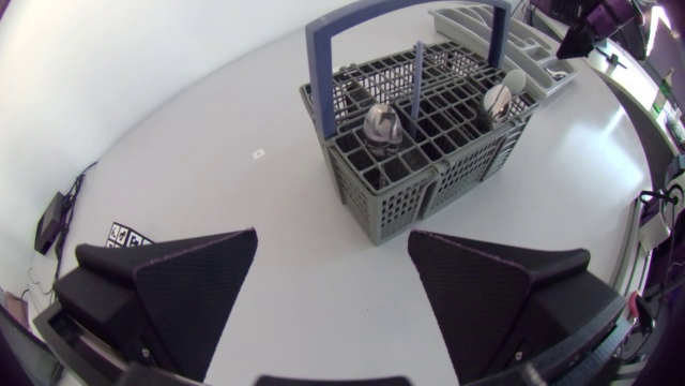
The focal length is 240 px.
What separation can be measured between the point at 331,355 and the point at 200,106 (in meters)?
0.520

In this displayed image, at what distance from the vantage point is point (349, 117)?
0.197m

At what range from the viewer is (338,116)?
0.204 m

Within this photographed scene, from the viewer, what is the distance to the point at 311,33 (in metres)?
0.124

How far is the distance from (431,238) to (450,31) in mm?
579

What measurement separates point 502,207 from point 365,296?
0.646ft

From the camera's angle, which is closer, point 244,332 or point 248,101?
point 244,332

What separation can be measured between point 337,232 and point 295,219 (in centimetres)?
5.4

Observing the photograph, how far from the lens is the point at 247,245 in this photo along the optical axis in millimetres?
94

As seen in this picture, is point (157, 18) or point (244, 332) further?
point (157, 18)

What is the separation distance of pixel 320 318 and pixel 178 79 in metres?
0.639

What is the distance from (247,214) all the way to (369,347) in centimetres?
21.6

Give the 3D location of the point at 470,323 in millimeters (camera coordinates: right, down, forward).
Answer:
(42, 45, 55)

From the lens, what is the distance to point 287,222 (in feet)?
0.933

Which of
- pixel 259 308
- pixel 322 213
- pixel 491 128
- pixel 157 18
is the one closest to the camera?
pixel 491 128

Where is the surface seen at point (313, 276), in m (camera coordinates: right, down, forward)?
(-0.021, 0.108, 0.244)

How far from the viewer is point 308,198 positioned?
298 mm

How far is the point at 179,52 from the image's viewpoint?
468 mm

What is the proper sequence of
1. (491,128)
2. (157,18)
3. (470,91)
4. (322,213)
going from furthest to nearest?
(157,18)
(322,213)
(470,91)
(491,128)

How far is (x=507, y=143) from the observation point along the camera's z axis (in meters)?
0.210

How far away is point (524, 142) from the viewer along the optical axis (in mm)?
290

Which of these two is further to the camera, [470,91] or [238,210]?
[238,210]

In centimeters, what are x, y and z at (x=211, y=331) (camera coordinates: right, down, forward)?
(-4.2, 5.5, 6.4)
